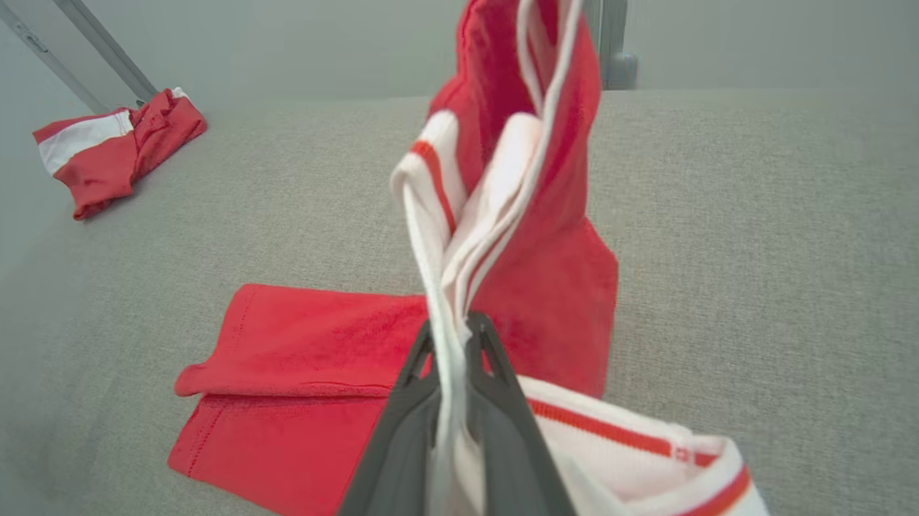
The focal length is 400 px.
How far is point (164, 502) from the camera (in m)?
0.259
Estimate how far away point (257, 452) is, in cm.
25.0
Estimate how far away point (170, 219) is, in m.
0.407
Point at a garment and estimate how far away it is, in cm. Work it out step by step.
Position in the image: (103, 150)
Edge pixels: (56, 177), (191, 103)
Span in pixels = sqrt((191 - 56)**2 + (177 - 103)**2) = 154 px
True span ~ 18.9 cm
Depth = focal length * true span / span in pixels = 400 * 18.9 / 154 = 49.1 cm
